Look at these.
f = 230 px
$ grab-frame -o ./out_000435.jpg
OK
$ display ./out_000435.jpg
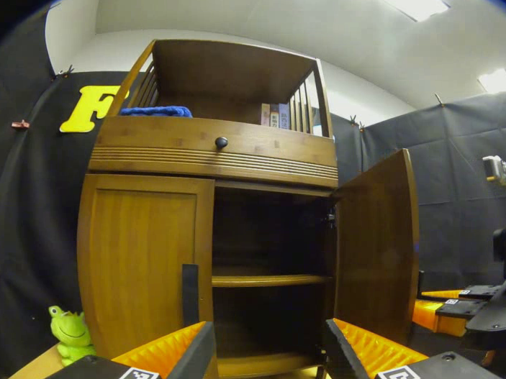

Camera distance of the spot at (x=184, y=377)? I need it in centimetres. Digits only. 6.9
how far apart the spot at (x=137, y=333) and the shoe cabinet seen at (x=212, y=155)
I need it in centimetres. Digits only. 45.7
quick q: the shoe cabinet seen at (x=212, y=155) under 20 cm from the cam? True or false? False
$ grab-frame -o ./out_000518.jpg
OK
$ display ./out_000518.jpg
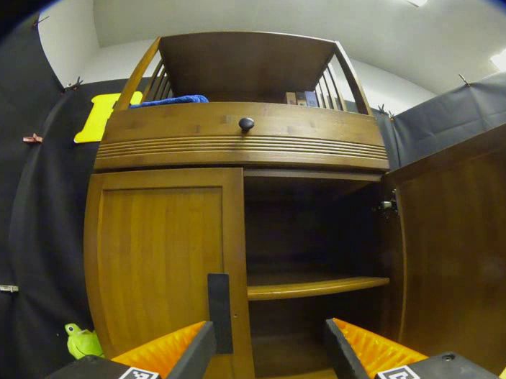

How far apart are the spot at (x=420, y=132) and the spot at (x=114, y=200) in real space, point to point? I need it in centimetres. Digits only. 137.5
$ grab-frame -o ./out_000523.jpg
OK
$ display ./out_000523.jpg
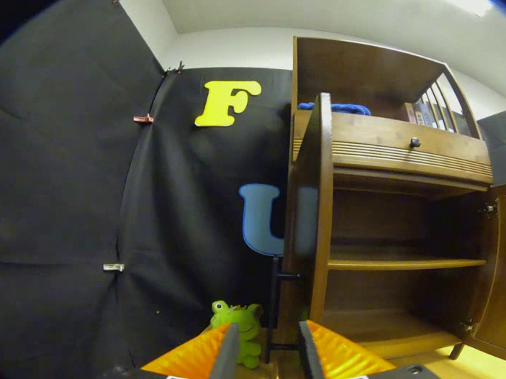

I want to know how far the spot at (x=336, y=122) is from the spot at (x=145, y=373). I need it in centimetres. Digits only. 56.2
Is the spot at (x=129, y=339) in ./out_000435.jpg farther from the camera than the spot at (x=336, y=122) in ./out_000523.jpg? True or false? False
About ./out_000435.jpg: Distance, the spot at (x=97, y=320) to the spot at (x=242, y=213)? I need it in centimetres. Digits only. 60.4
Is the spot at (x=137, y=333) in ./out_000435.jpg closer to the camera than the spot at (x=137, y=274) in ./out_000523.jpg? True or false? True
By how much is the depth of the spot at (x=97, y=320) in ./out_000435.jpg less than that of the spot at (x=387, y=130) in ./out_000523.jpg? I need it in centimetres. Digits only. 14.6
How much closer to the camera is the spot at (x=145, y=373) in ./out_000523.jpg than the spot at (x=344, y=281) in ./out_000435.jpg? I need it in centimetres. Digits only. 35.2
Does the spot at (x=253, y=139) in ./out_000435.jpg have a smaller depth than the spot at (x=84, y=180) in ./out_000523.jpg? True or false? True
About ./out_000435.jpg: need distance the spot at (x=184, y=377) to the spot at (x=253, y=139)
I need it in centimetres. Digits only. 49.3
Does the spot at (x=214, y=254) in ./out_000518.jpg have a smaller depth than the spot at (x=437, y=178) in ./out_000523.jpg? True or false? True
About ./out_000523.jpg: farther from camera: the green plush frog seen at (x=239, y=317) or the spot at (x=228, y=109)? spot at (x=228, y=109)
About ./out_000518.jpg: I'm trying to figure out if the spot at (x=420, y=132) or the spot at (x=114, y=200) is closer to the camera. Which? spot at (x=114, y=200)
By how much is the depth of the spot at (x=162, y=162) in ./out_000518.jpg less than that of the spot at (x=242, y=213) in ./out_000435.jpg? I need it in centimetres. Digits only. 44.4
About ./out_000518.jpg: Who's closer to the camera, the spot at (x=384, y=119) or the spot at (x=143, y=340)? spot at (x=143, y=340)
